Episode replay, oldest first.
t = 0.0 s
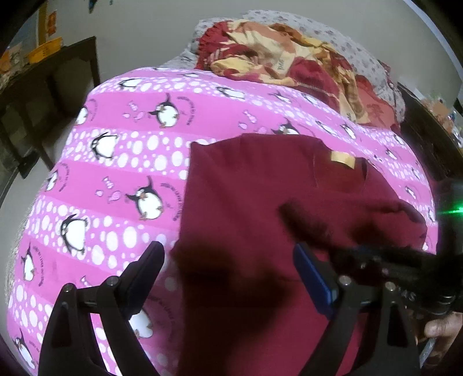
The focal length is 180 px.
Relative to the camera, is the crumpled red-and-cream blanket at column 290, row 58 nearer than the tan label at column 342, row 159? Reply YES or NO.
NO
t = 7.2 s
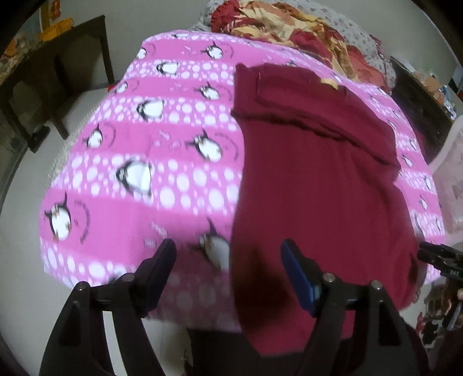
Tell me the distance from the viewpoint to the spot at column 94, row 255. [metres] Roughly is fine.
Approximately 0.14 metres
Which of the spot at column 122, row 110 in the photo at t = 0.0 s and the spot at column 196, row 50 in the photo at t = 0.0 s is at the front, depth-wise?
The spot at column 122, row 110 in the photo at t = 0.0 s
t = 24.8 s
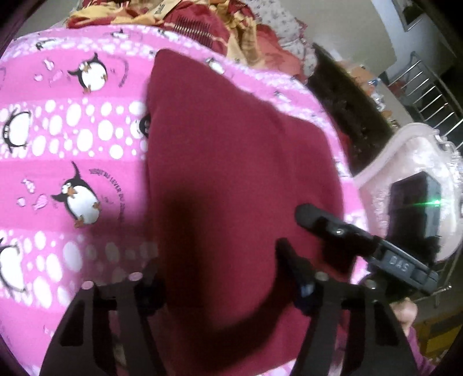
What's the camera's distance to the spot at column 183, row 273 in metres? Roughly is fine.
Approximately 0.08 metres
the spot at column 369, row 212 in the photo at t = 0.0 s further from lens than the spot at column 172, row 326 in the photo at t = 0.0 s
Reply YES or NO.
YES
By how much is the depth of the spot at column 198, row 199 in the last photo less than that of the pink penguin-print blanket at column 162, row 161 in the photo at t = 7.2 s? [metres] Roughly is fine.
0.13 metres
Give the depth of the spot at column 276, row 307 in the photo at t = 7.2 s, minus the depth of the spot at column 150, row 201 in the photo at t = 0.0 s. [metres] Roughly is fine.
-0.06 metres
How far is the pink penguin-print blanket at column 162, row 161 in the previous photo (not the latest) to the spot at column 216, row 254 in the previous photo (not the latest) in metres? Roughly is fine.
Approximately 0.14 metres
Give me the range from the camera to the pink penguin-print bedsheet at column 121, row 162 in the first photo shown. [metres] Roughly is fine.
Approximately 0.22 metres
